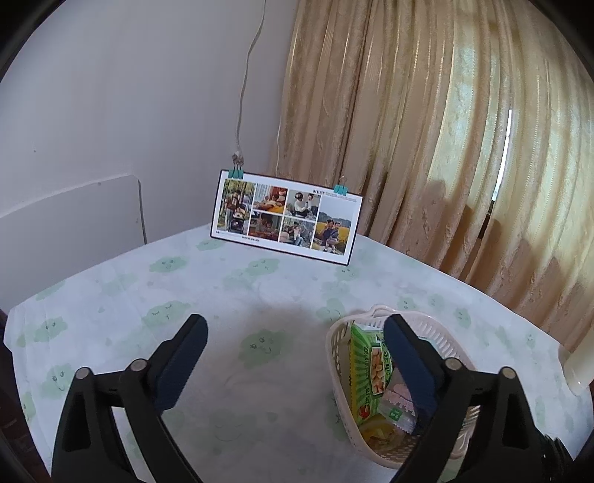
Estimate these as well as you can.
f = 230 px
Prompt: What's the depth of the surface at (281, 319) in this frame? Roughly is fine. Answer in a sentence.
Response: The estimated depth of the surface at (281, 319) from the camera is 30 centimetres.

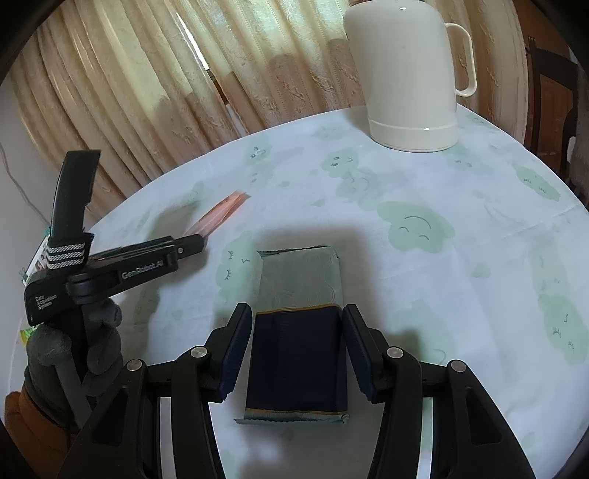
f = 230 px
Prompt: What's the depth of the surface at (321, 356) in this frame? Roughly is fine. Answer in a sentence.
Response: The estimated depth of the surface at (321, 356) from the camera is 10 centimetres.

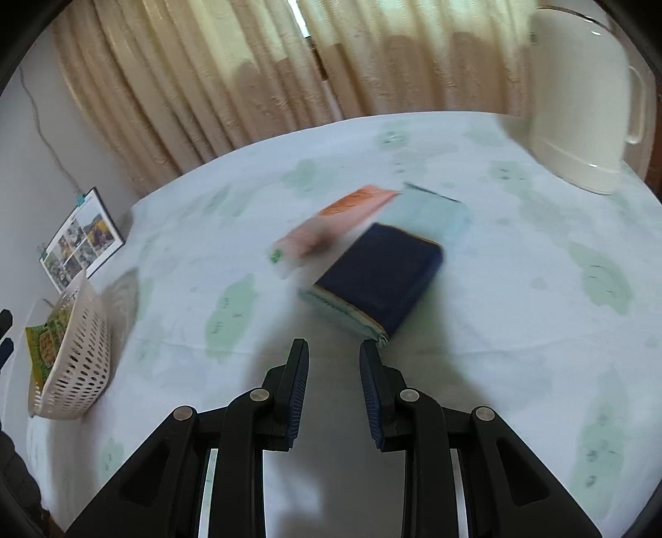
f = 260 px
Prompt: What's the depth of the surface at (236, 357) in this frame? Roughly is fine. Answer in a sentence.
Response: The estimated depth of the surface at (236, 357) from the camera is 15 centimetres.

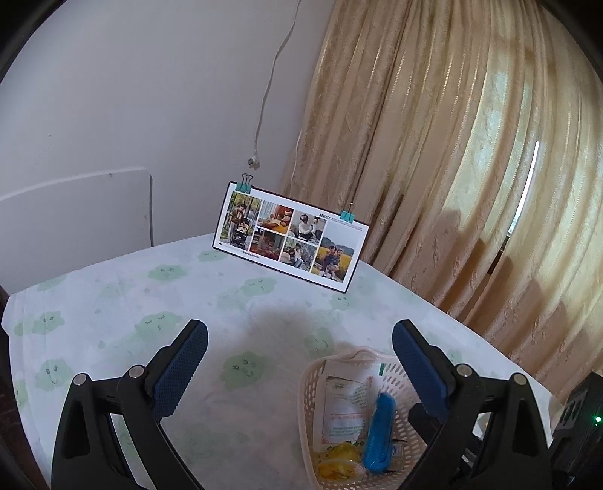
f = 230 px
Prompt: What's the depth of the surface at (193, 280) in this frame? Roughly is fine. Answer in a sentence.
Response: The estimated depth of the surface at (193, 280) from the camera is 37 centimetres.

